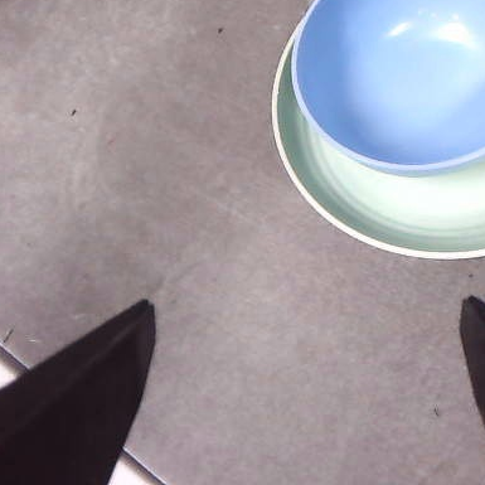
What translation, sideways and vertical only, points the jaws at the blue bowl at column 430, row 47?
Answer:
7.8 cm to the right, 2.1 cm up.
